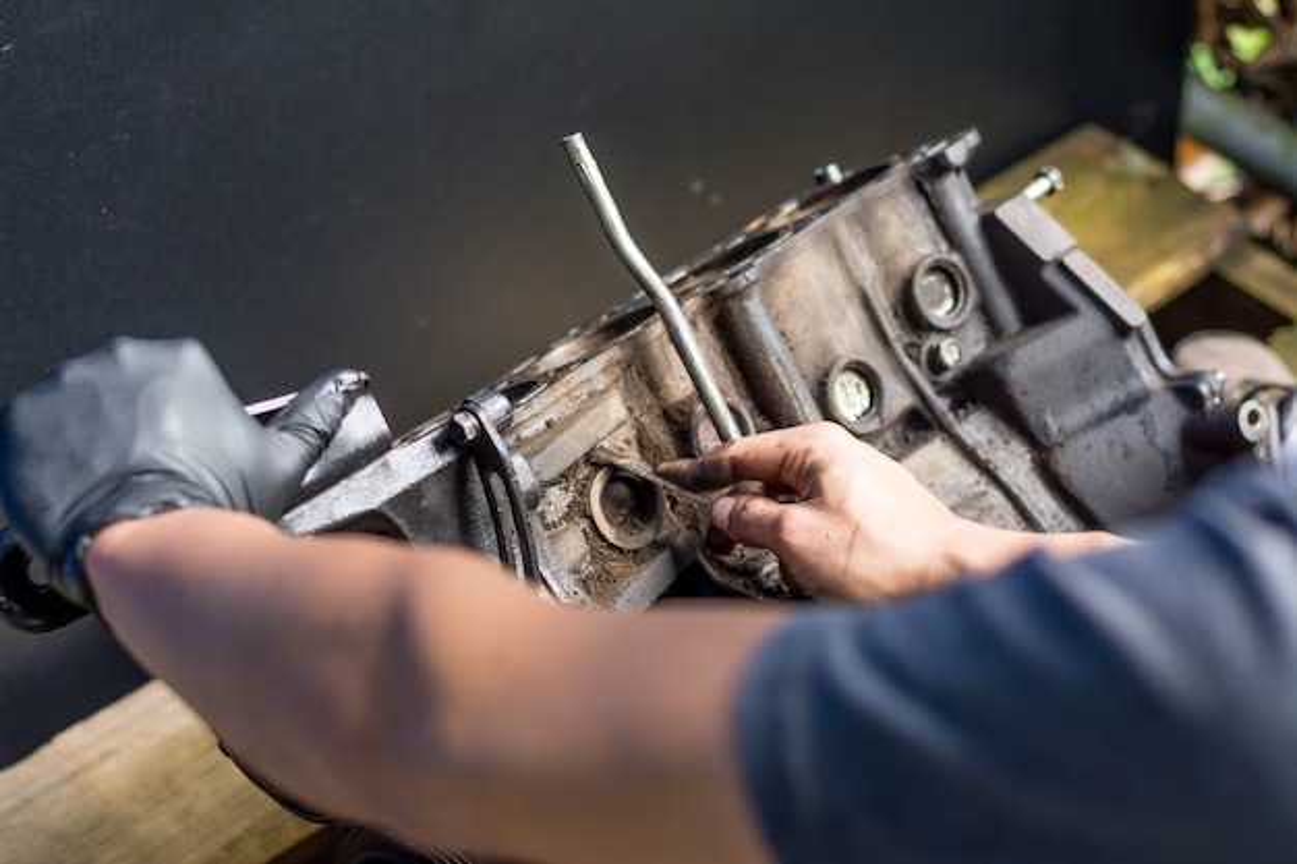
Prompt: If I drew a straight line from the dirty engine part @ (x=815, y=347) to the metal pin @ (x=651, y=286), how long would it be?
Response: about 0.109 metres

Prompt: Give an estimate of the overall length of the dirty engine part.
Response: about 0.494 metres

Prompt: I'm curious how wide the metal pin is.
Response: about 0.009 metres

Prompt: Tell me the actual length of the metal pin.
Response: about 0.157 metres

